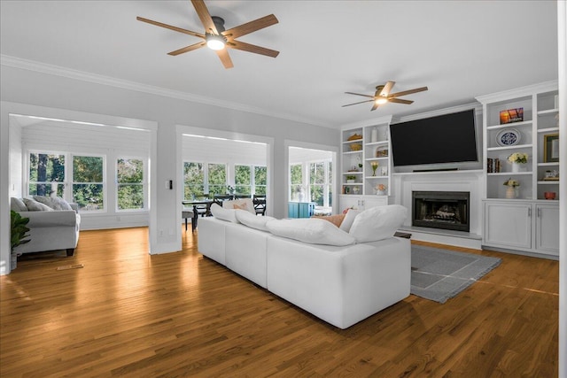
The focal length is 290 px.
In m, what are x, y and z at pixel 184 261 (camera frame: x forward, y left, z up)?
(4.21, 1.44, -1.06)

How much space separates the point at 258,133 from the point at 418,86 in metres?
3.00

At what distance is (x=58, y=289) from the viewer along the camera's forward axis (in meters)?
3.09

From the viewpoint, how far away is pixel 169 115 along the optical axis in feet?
15.9

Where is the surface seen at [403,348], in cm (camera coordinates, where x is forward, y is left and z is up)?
(200, -83, -110)

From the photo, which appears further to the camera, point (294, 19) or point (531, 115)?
point (531, 115)

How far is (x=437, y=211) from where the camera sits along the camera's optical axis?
6012 millimetres

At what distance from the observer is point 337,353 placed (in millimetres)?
1932

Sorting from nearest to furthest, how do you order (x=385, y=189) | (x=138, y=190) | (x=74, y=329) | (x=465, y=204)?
1. (x=74, y=329)
2. (x=465, y=204)
3. (x=385, y=189)
4. (x=138, y=190)

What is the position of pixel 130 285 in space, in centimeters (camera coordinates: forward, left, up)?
(322, 170, -108)

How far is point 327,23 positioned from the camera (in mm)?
2811

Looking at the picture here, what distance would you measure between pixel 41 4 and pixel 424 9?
341cm

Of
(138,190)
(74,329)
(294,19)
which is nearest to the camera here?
(74,329)

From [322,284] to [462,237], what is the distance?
4.09 m

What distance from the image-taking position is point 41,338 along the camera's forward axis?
211 centimetres

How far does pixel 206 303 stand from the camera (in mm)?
2729

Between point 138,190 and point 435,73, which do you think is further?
point 138,190

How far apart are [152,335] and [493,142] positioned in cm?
601

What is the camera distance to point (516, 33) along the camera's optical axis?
294 cm

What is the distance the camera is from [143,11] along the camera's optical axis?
2.66 meters

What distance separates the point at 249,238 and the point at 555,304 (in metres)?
2.99

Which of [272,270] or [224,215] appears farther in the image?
[224,215]

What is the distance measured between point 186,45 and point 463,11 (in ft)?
9.42
